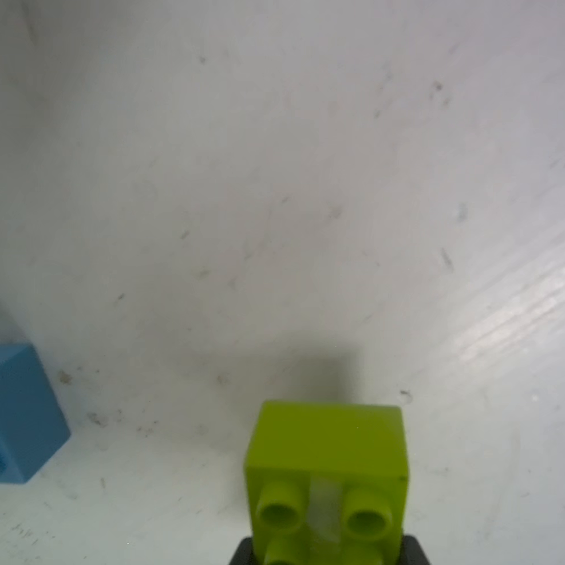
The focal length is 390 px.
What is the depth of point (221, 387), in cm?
10.8
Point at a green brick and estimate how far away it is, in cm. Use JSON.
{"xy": [327, 468], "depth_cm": 7.0}
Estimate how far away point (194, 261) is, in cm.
9.2
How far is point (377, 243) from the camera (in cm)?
8.6
